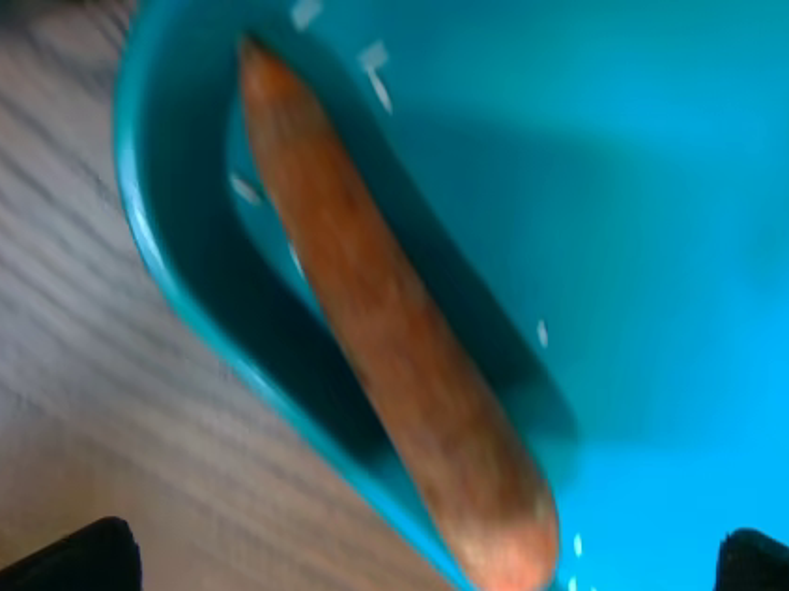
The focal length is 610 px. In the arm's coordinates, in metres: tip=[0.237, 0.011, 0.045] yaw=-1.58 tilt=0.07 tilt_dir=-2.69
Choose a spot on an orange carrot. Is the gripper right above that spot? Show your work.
Orange carrot: at (468, 461)
Spot straight below the gripper: (421, 435)
Gap right in the picture ≈ 0.009 m
Gap up in the picture ≈ -0.005 m
Picture right, in the arm's axes = (cos(yaw), sin(yaw)) = (cos(-1.58), sin(-1.58)) = (-0.009, -1.000)
Picture up, in the arm's axes = (-sin(yaw), cos(yaw)) = (1.000, -0.009)
Move = gap right × picture right + gap up × picture up = 0.009 × (-0.009, -1.000) + (-0.005) × (1.000, -0.009) = (-0.005, -0.009) m
Target = tip + move = (0.237, 0.011) + (-0.005, -0.009) = (0.232, 0.002) m
Distance to move = √((-0.005)² + (-0.009)²) = 0.010 m
Lined up (within 0.02 m)? 0.010 < 0.02, so yes
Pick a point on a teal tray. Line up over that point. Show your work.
Teal tray: at (700, 186)
Spot straight below the gripper: (421, 435)
Gap right in the picture ≈ 0.055 m
Gap up in the picture ≈ 0.045 m
Picture right, in the arm's axes = (cos(yaw), sin(yaw)) = (cos(-1.58), sin(-1.58)) = (-0.009, -1.000)
Picture up, in the arm's axes = (-sin(yaw), cos(yaw)) = (1.000, -0.009)
Move = gap right × picture right + gap up × picture up = 0.055 × (-0.009, -1.000) + 0.045 × (1.000, -0.009) = (0.045, -0.055) m
Target = tip + move = (0.237, 0.011) + (0.045, -0.055) = (0.282, -0.044) m
Distance to move = √(0.045² + (-0.055)²) = 0.071 m
Lined up before moving (within 0.02 m)? 0.071 ≥ 0.02, so no
